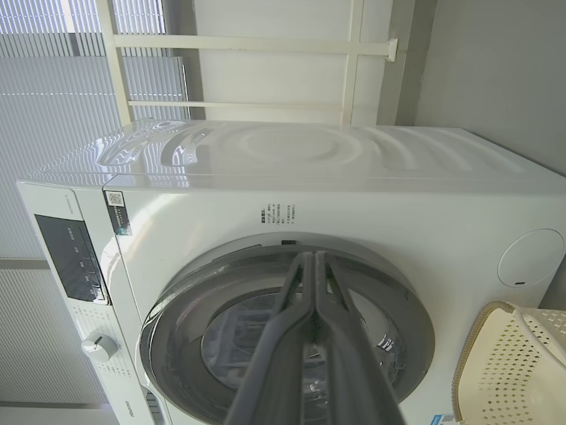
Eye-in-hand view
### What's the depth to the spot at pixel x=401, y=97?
Approximately 96 centimeters

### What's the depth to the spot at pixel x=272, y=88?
Approximately 110 centimeters

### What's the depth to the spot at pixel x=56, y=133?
Approximately 123 centimeters

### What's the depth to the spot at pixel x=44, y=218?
Approximately 44 centimeters

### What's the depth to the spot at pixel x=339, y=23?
Approximately 101 centimeters

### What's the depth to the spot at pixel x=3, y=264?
Approximately 153 centimeters

